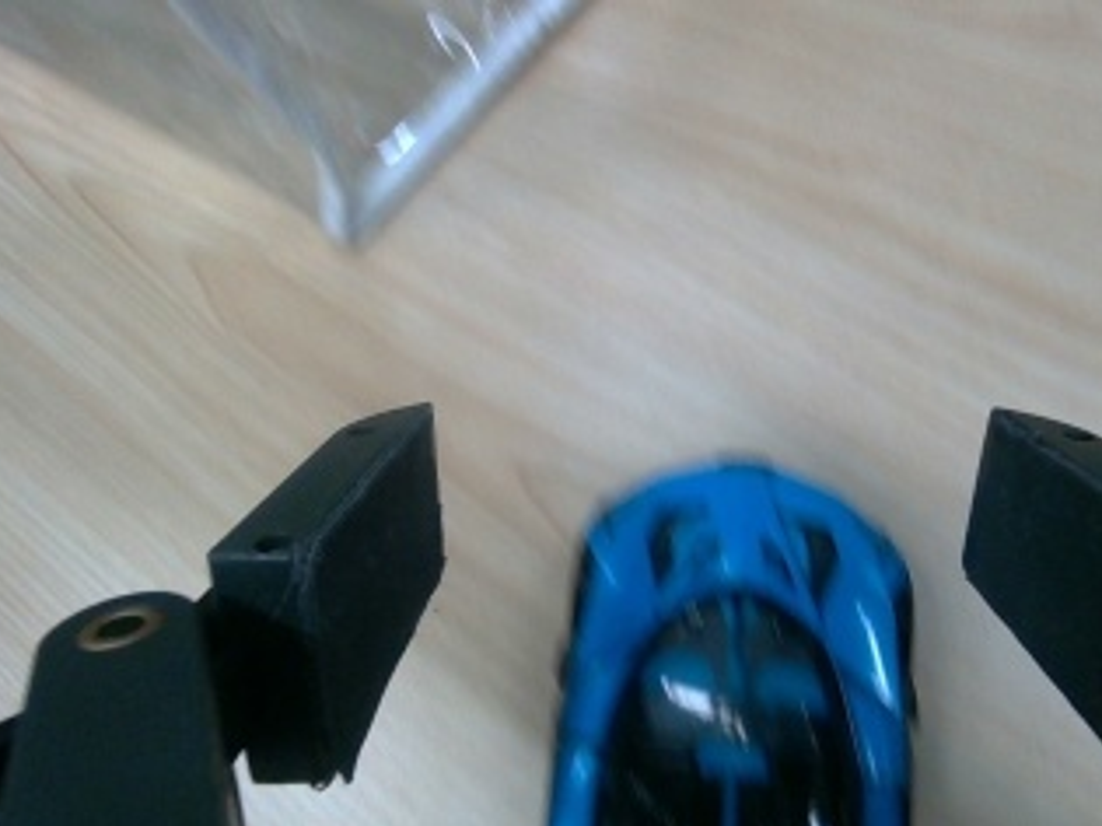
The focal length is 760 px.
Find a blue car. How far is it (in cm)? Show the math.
Position in the image: (736, 659)
Edges: (568, 652), (907, 652)
Span in pixels = 907 - 568 = 339 px
Real span ~ 6.4 cm
Depth = focal length * real span / span in pixels = 760 * 6.4 / 339 = 14.3 cm
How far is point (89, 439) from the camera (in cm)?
20.0
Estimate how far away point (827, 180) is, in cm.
22.4
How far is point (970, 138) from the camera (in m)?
0.228
